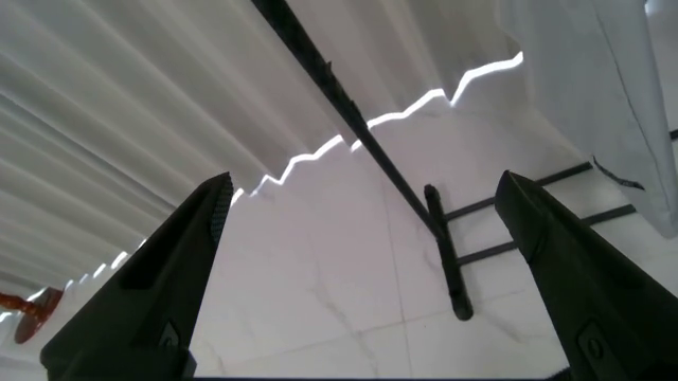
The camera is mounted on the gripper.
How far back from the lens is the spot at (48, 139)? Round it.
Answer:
About 1.34 metres.
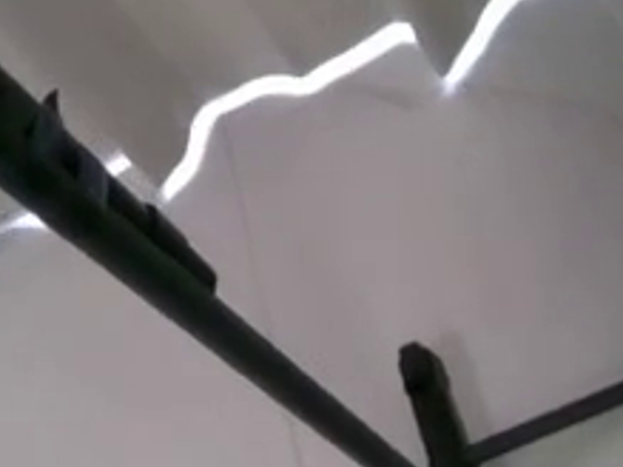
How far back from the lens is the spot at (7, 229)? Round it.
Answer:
About 1.27 metres.
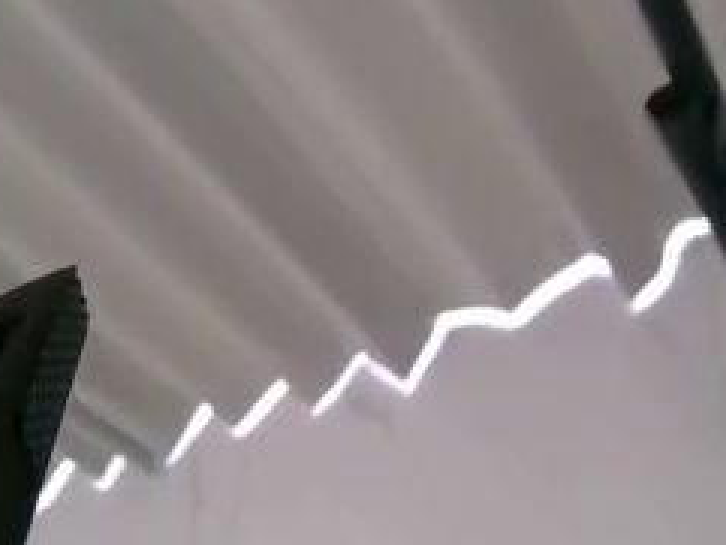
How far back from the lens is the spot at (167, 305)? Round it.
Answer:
About 1.51 metres.
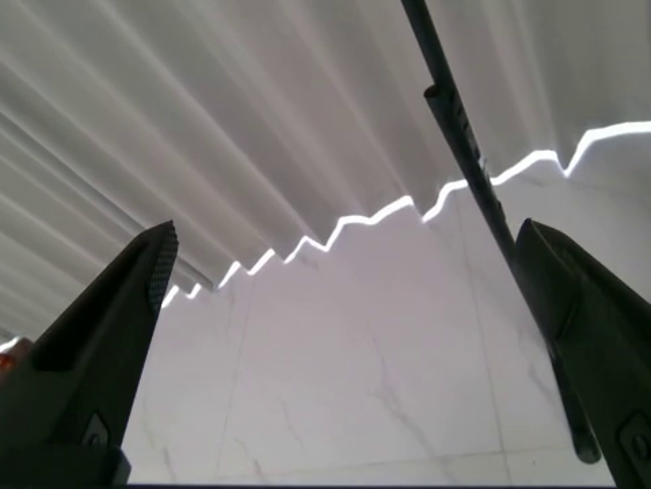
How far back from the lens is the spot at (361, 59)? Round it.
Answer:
About 1.13 metres.
